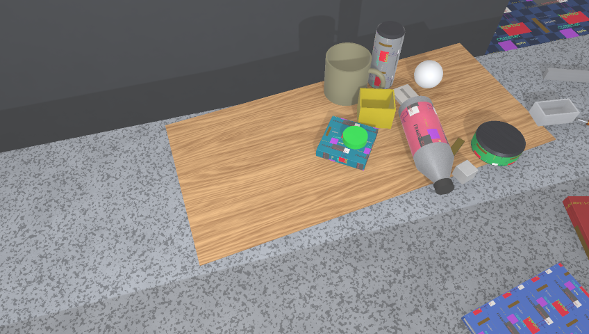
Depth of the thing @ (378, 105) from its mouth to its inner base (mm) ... 50 mm
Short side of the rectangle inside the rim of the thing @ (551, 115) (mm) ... 33 mm
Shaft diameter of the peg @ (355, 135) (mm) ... 45 mm
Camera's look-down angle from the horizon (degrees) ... 54 deg
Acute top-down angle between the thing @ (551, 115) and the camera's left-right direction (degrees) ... 7 deg
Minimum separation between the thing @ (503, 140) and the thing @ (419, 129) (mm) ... 58 mm
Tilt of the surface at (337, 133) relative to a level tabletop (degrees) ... 0 deg
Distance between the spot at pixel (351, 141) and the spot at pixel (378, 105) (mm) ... 130 mm
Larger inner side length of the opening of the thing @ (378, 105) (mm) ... 60 mm
